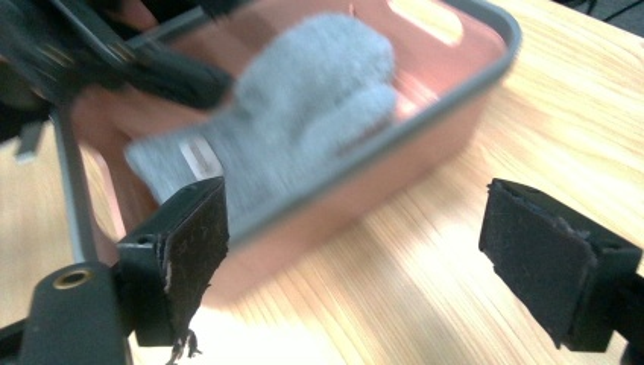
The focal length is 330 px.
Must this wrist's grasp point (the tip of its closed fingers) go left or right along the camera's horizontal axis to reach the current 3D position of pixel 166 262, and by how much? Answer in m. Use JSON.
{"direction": "left", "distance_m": 0.038}

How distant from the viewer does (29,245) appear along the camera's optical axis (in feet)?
0.901

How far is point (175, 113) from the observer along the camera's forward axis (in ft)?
0.926

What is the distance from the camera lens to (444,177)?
0.805 feet

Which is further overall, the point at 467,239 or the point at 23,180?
the point at 23,180

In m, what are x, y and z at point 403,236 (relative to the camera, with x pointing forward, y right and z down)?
(0.226, 0.056, 0.037)

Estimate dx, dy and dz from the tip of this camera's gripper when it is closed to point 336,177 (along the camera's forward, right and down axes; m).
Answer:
(0.044, -0.002, -0.009)

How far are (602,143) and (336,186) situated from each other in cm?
21.4

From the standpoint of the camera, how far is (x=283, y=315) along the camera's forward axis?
21.2 cm

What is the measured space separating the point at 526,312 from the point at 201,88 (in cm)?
21.8

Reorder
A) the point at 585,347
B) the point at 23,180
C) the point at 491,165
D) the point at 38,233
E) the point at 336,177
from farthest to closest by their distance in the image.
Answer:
the point at 23,180, the point at 38,233, the point at 491,165, the point at 336,177, the point at 585,347

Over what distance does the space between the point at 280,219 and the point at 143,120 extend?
185mm

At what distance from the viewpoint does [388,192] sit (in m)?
0.228

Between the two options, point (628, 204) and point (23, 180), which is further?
point (23, 180)

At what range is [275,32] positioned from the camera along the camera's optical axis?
0.293 meters

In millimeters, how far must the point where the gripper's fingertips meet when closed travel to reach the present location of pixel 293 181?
94

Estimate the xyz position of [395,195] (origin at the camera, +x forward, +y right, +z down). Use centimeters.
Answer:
(24.4, 5.5, 1.0)

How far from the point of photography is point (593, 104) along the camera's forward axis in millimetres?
257

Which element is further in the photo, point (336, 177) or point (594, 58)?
point (594, 58)

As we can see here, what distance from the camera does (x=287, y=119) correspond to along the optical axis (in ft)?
0.725

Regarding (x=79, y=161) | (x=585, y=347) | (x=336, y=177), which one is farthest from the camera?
(x=79, y=161)

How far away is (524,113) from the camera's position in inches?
10.36

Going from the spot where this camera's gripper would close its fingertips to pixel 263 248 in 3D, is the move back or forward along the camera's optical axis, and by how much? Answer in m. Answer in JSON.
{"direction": "forward", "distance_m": 0.071}

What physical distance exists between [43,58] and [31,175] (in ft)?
0.803

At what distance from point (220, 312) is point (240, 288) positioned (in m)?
0.027

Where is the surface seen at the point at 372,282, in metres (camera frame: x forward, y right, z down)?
(0.214, 0.033, 0.065)

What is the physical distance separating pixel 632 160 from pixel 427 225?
150 millimetres
